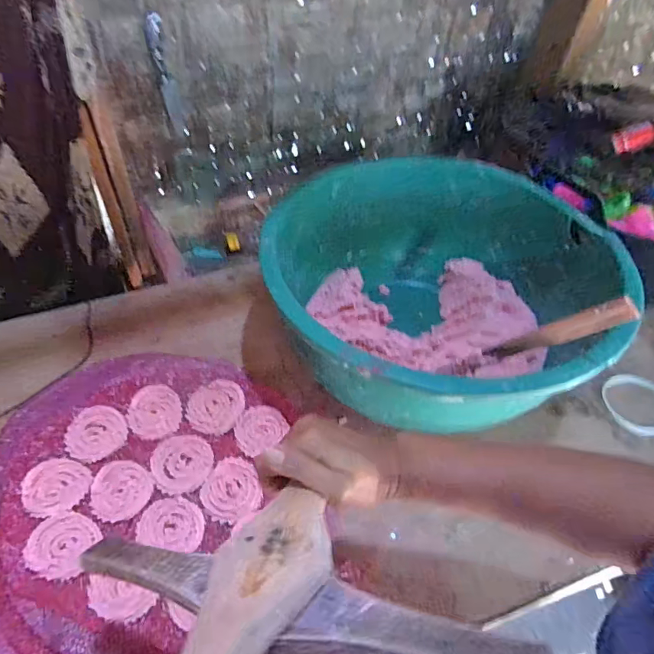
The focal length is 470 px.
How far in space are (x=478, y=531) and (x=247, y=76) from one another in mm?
782

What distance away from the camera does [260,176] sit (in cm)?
95.8

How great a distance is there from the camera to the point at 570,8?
897 millimetres

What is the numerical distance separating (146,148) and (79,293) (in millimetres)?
285

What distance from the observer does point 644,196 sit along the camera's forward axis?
0.758 meters

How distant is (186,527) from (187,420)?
0.144 m

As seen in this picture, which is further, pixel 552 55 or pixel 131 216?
pixel 552 55

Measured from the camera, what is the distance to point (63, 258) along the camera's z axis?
0.734 metres

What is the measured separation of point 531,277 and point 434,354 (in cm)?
20.5

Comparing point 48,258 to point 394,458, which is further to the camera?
point 48,258

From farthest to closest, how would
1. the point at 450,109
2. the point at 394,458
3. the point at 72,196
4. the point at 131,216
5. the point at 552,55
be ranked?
the point at 450,109, the point at 552,55, the point at 131,216, the point at 72,196, the point at 394,458

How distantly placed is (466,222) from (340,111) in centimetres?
35.1

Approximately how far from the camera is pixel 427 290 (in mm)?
844

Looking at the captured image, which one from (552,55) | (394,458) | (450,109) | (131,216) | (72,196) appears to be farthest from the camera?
(450,109)

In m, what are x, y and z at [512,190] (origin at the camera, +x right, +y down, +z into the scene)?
(0.269, -0.198, 0.738)

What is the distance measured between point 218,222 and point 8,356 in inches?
19.02

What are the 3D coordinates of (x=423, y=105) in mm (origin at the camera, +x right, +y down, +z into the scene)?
(188, -444, 1010)

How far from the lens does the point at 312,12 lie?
0.794m

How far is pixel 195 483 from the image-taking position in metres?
0.552

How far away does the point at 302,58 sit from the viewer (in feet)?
2.753

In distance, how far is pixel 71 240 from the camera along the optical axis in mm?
721

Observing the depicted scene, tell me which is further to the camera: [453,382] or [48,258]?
[48,258]

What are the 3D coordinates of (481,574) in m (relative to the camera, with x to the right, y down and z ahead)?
(0.172, 0.284, 0.534)
